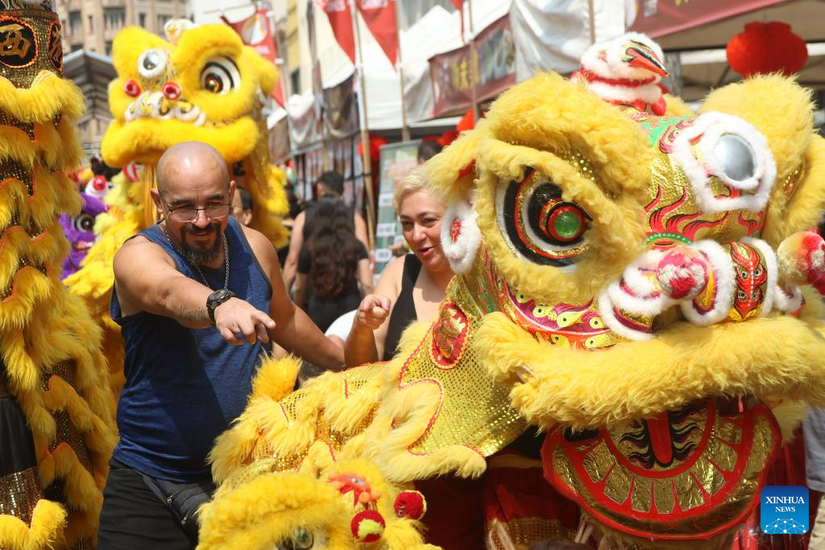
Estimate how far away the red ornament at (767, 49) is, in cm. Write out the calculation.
Opposite edges: (725, 49), (807, 49)
Actual size ≈ 32.1 cm
Size in the image = 807 - 725 = 82 px
Focal length ≈ 980 px
Distance from the camera = focal length * actual size / size in the image = 980 * 32.1 / 82 = 383.6 cm
